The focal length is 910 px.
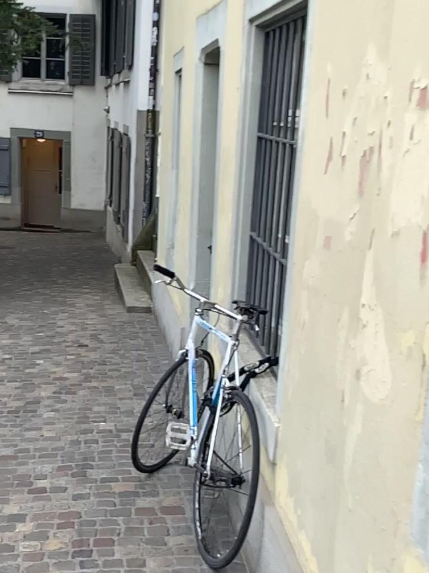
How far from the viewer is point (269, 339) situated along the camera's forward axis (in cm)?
385

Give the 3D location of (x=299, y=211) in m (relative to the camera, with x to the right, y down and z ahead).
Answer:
(0.25, -0.22, 2.77)

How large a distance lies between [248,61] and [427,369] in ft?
9.31

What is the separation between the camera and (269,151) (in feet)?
12.9

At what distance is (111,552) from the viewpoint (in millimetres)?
3442

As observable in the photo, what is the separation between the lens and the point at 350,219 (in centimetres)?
217

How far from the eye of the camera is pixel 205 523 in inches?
138

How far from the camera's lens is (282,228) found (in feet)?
12.3

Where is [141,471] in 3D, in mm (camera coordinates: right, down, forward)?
(-352, 898, 4345)

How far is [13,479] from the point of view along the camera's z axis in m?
4.19

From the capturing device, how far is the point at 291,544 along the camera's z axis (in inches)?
106

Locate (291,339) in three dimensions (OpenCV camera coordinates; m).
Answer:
(0.23, 0.16, 2.80)

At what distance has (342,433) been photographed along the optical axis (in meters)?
2.20
